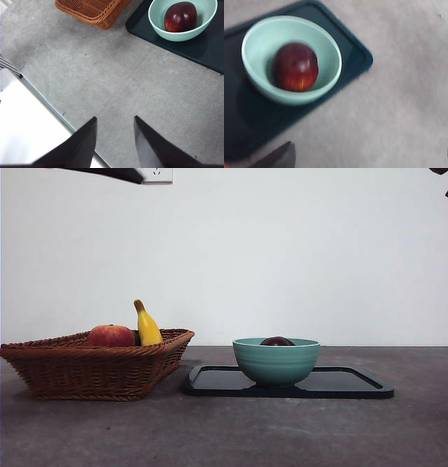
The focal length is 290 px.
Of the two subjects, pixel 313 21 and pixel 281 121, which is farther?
pixel 313 21

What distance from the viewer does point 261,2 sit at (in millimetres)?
485

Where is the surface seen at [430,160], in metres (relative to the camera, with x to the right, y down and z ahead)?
(0.137, 0.112, 0.417)

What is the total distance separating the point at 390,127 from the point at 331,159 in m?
0.104

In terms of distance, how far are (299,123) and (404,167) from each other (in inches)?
6.11

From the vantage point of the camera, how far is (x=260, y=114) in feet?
1.254

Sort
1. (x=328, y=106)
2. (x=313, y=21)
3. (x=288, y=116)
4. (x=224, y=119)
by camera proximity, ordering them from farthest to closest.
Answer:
(x=313, y=21) → (x=328, y=106) → (x=288, y=116) → (x=224, y=119)

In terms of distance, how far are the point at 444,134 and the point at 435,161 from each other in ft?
0.170

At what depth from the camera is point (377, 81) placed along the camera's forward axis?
1.535 ft

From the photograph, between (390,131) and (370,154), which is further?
(390,131)

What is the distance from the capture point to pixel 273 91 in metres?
0.342

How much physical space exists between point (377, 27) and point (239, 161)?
0.326 metres

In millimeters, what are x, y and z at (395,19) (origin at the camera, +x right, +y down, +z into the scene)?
(118, -128, 566)

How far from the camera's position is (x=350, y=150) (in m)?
0.391

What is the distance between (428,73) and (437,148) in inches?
5.56

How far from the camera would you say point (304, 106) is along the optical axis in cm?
40.5

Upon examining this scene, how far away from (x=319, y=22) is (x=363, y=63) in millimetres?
102

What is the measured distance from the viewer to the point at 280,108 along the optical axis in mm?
395

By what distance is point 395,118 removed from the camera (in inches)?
17.30

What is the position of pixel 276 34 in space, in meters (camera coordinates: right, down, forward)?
(-0.080, -0.068, 0.414)

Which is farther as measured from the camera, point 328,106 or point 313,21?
point 313,21

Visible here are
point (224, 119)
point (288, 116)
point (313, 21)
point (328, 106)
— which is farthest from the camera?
point (313, 21)

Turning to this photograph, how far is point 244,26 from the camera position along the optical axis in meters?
0.446
